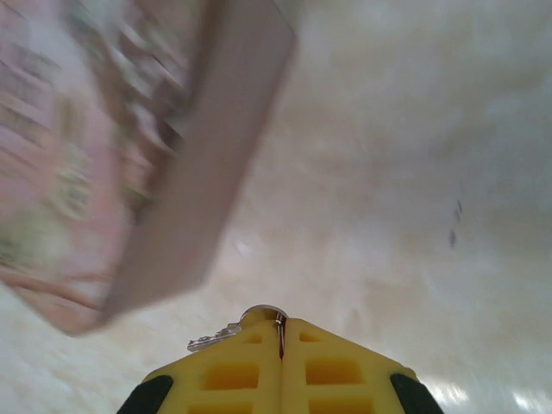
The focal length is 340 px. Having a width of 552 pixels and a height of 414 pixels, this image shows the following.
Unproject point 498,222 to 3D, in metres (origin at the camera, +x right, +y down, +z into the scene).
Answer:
(0.103, 0.006, 0.157)

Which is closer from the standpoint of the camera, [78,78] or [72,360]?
[78,78]

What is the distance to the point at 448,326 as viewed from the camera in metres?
0.163

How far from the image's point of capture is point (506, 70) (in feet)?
0.513

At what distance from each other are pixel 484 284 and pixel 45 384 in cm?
32.3

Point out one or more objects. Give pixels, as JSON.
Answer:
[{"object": "key", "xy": [216, 337]}, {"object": "silver ring", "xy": [263, 309]}]

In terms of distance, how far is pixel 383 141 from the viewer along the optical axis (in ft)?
0.580

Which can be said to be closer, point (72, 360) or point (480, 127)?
point (480, 127)

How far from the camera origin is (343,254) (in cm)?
18.3

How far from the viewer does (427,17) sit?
0.170 meters

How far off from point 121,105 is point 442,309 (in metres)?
0.171

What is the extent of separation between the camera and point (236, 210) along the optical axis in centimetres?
20.8

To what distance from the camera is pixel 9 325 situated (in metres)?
0.289

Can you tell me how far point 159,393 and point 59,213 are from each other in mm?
116

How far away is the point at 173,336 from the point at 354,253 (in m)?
0.133

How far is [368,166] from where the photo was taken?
7.07 inches

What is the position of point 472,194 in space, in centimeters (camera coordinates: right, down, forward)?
(9.4, -0.8, 16.1)

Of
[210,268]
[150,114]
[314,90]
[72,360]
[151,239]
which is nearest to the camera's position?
[150,114]
